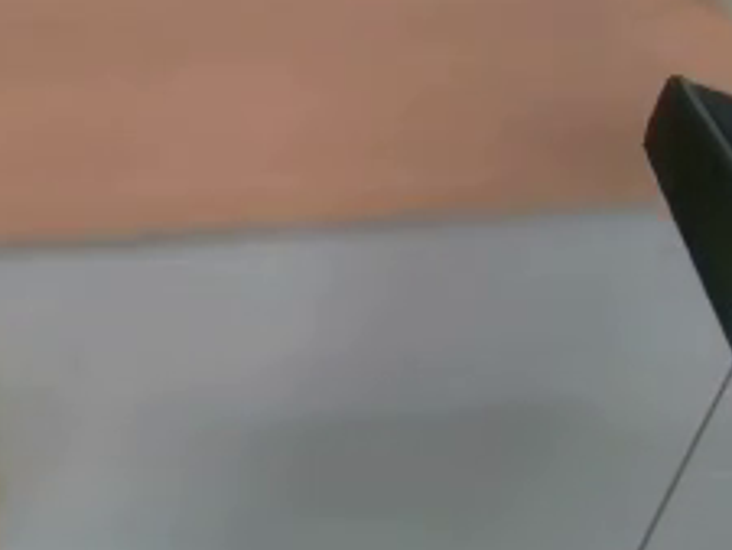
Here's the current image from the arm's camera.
Q1. Give the 3D distance separating the spot at pixel (287, 86) and the spot at pixel (206, 362). Measure in cm. No need to be exact.
A1. 12 centimetres

Q2. Need depth of the spot at pixel (356, 362) from the camera. Measure in cm. No need to be exact.
A2. 47 centimetres

Q3. What is the distance between the camera and the spot at pixel (112, 239) in cm? No need to be exact.
A3. 36 centimetres

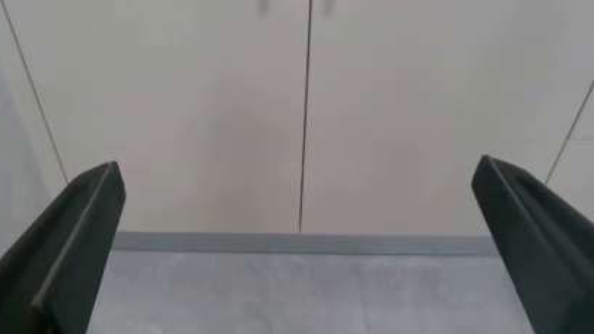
Q4. Give the 3D distance separating the spot at pixel (291, 99) and the spot at pixel (167, 32). Measure in cm. No need to be exact.
A4. 20 centimetres

Q5. Need depth of the spot at pixel (202, 91) from the camera. Measure in cm. No need to be exact.
A5. 71 centimetres

Q6. What is the distance between the camera and the spot at pixel (324, 117) in cm? No need to be exact.
A6. 75 centimetres

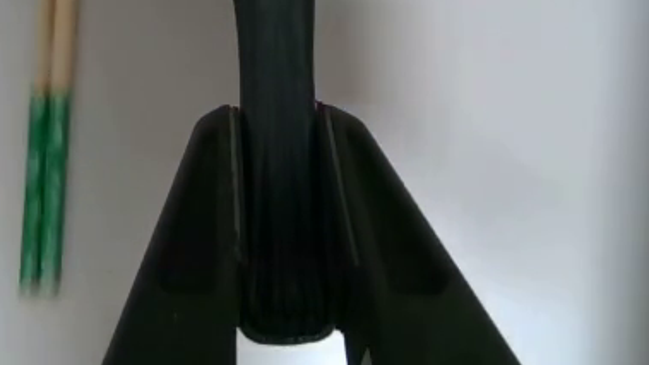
Q7. Give the 3D distance separating the spot at pixel (117, 139) and the pale drawer seen at (548, 36). Measure in cm. No need to be exact.
A7. 17 centimetres

Q8. Need depth of the chopsticks seen at (52, 88) from the camera. Measure in cm. No need to be exact.
A8. 19 centimetres

Q9. What is the distance between the camera and the spot at pixel (464, 230) in cm? No need to be exact.
A9. 23 centimetres

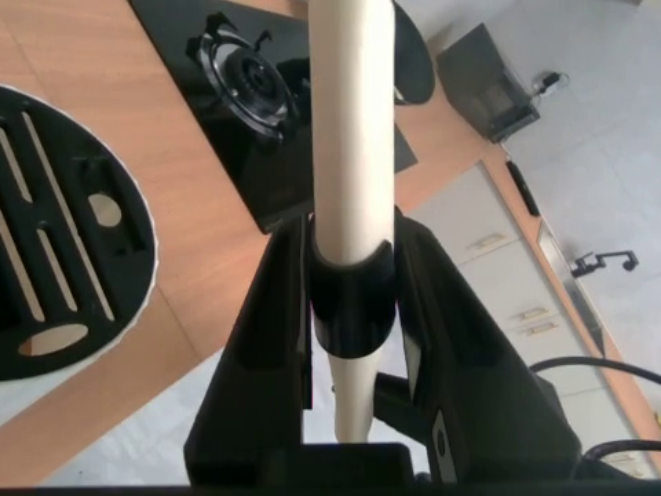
Q10. Give the 3D distance separating the spot at pixel (642, 65) and the spot at pixel (340, 39). Measure in cm. No need to be exact.
A10. 252 centimetres

Q11. Need depth of the spot at pixel (219, 79) from the camera. Measure in cm. No need to be exact.
A11. 69 centimetres

Q12. What is the distance between the camera and the spot at pixel (613, 174) in cm? No need to be exact.
A12. 219 centimetres

